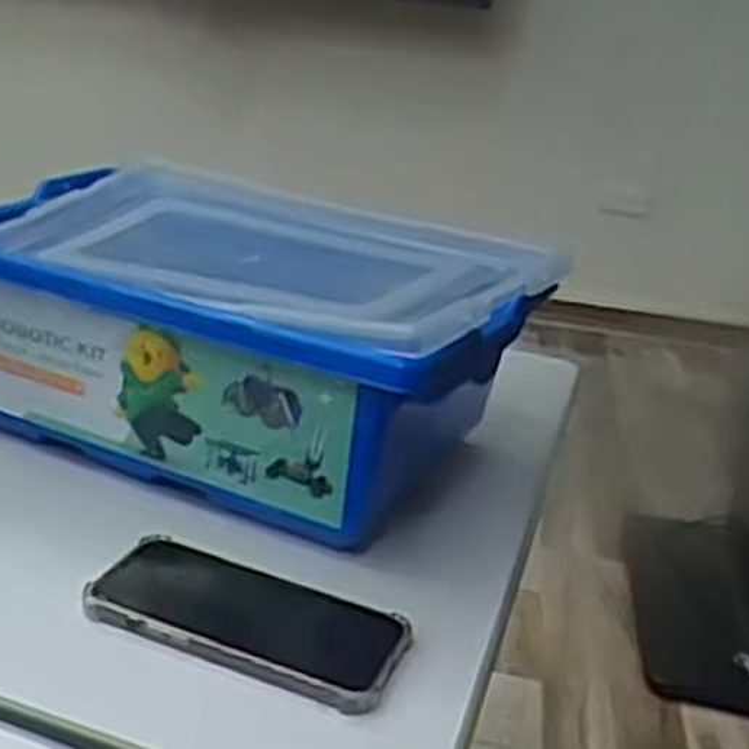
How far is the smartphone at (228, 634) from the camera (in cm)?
58.3
